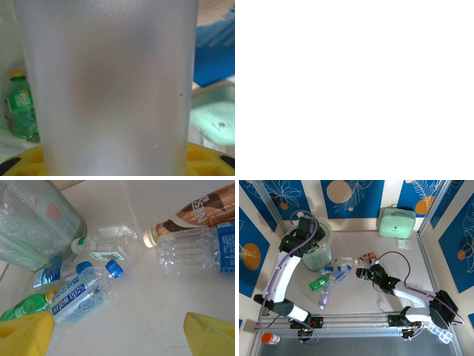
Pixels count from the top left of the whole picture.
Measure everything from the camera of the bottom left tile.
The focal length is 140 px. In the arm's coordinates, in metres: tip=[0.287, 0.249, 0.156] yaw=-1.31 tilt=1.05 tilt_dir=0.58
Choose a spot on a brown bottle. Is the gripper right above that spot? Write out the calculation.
Brown bottle: at (205, 205)
Where the gripper would land: (165, 334)
Offset right in the picture ≈ 0.089 m
Offset up in the picture ≈ 0.152 m
Picture right, in the arm's axes = (cos(yaw), sin(yaw)) = (cos(-1.31), sin(-1.31)) = (0.258, -0.966)
Picture up, in the arm's axes = (-sin(yaw), cos(yaw)) = (0.966, 0.258)
Move = offset right · picture right + offset up · picture up = 0.089 · (0.258, -0.966) + 0.152 · (0.966, 0.258) = (0.170, -0.047) m
Target = tip + move = (0.287, 0.249) + (0.170, -0.047) = (0.457, 0.202) m
Length of the move = √(0.170² + (-0.047)²) = 0.176 m
Lined up (within 0.02 m)? 0.176 ≥ 0.02, so no
